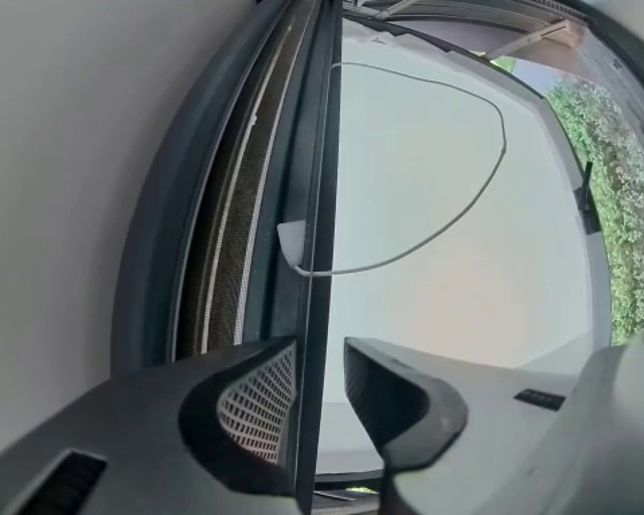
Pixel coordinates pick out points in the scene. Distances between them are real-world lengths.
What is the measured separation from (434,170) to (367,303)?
0.228 meters

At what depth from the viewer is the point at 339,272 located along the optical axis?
23.6cm

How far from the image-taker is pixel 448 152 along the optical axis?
283 millimetres

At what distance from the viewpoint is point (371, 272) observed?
242mm

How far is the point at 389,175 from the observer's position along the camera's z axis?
26.6 centimetres

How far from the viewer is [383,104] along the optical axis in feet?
0.956

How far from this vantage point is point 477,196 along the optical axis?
269 millimetres

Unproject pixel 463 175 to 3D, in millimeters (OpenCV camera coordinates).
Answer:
(232, -130, 277)

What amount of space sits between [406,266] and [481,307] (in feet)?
0.439

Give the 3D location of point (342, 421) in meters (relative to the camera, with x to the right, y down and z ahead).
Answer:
(0.022, 0.182, 0.195)

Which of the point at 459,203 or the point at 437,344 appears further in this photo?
the point at 459,203

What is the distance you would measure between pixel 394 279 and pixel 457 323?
11.0 cm

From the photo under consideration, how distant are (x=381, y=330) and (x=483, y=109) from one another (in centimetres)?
51.4

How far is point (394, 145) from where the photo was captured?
0.906 ft

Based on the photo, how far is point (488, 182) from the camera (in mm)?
276

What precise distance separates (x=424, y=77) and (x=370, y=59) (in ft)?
0.406

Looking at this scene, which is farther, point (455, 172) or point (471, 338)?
point (455, 172)

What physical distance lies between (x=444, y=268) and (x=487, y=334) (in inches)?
4.78

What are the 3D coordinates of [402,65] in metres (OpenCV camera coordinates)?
(0.179, -0.417, 0.315)

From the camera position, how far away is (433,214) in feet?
0.856

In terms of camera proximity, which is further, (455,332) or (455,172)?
(455,172)
